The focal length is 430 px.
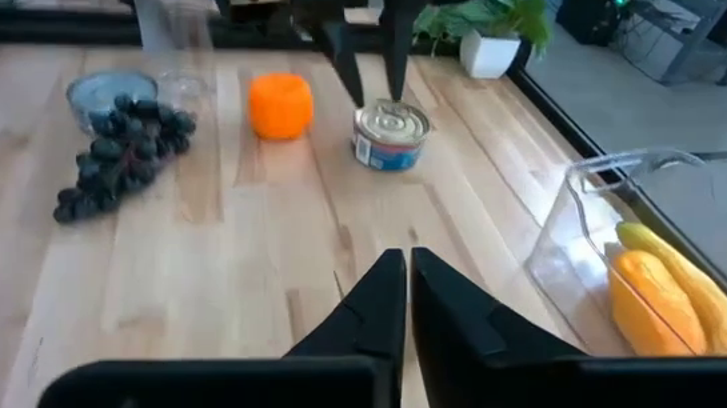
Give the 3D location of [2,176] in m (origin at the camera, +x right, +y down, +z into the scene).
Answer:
(-0.324, -0.025, 0.393)

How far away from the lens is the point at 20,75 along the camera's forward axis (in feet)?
1.651

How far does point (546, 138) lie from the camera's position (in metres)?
0.582

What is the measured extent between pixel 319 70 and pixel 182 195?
0.982 ft

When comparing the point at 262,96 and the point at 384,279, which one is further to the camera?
the point at 262,96

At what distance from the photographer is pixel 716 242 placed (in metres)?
0.449

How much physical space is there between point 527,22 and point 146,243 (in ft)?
1.881

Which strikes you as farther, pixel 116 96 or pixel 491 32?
pixel 491 32

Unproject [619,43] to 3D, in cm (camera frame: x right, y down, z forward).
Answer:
(192.9, -121.0, 317.2)

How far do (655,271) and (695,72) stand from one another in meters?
3.488

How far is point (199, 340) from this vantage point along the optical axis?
1.030 feet

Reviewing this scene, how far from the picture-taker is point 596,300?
393mm

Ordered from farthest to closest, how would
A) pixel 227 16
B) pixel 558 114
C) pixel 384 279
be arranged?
pixel 558 114, pixel 227 16, pixel 384 279

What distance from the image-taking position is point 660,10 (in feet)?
9.859

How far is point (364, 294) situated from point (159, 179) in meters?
0.395

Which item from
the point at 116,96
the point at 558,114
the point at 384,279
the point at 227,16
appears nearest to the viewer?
the point at 384,279

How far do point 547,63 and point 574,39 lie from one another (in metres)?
0.635

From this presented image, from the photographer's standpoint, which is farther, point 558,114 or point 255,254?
point 558,114

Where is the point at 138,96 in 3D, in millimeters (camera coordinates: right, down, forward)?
(-237, -113, 458)

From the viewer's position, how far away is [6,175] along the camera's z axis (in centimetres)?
39.3

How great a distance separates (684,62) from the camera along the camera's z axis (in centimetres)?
279.7

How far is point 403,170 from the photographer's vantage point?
1.582ft

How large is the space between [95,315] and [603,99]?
2.892m
